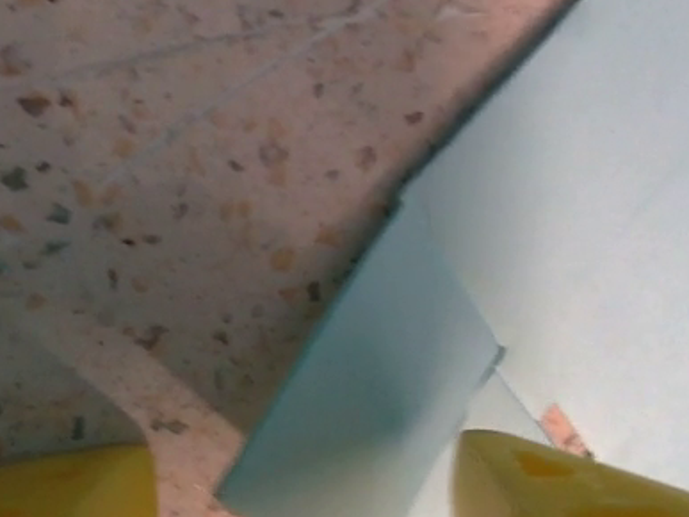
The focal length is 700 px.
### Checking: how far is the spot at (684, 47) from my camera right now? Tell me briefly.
It's about 12.1 centimeters away.

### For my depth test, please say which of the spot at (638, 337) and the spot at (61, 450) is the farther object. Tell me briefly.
The spot at (638, 337), it's more distant.

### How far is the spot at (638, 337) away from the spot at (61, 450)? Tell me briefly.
Estimated: 10.6 centimeters.

